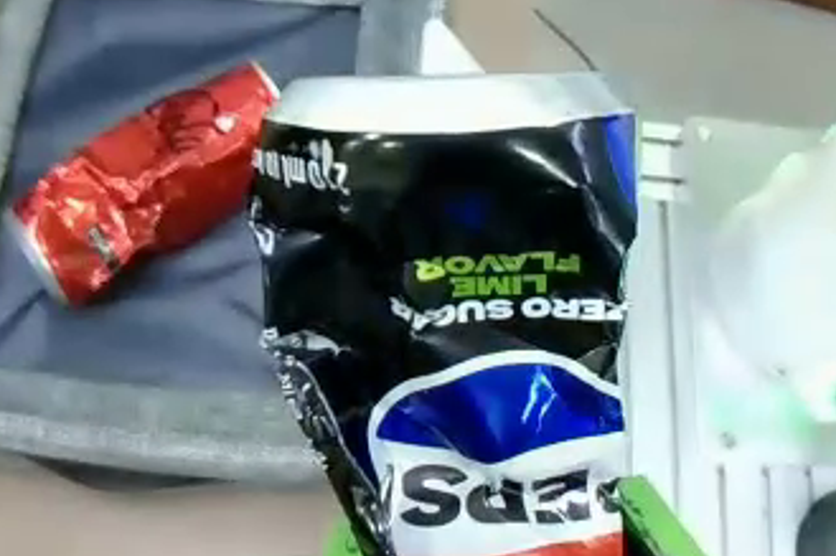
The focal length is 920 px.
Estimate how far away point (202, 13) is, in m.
0.45
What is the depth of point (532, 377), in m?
0.12
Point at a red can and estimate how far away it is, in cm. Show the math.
Location: (153, 184)
Edge pixels: (124, 124), (192, 243)
Size in the image = sqrt((192 - 124)**2 + (243 - 124)**2) = 137 px
Real size ~ 6.0 cm
Distance = focal length * real size / size in the image = 920 * 6.0 / 137 = 40.3 cm
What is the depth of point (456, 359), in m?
0.12
